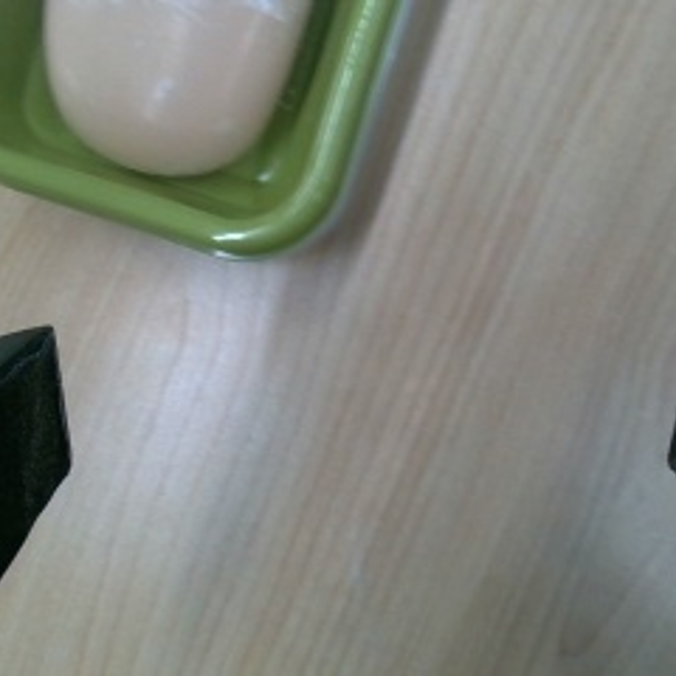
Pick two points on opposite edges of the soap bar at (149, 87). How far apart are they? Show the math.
True size ≈ 5.1 cm
Edge pixels: (52, 87), (283, 87)
Apparent size = 283 − 52 = 231 px
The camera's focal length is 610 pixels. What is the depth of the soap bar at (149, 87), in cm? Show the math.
Distance from the camera = focal length × true size ÷ apparent size = 610 × 5.1 ÷ 231 = 13.5 cm
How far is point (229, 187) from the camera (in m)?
0.144
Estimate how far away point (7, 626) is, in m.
0.182
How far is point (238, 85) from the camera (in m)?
0.129
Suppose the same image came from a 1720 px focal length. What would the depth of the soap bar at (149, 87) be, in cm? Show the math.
Distance from the camera = focal length × true size ÷ apparent size = 1720 × 5.1 ÷ 231 = 38.0 cm
